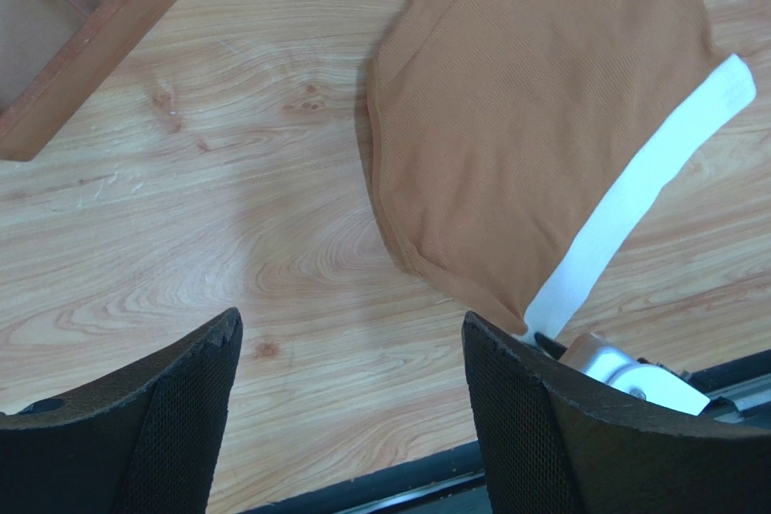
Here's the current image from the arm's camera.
Operator: What side-to-side motion aligns the claw with the divided wooden tray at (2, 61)? Answer in centimetres. A rough figure will do.
Robot: left 20 cm
Operator: Relative to the gripper, how far over to the left or right is the ribbed brown cloth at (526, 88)? Answer in centimetres. A rough figure will do.
Robot: right 12 cm
Operator: How far past the fingertips, in the pointing direction, is the ribbed brown cloth? Answer in centimetres. A rough figure will do.
Robot: 22 cm
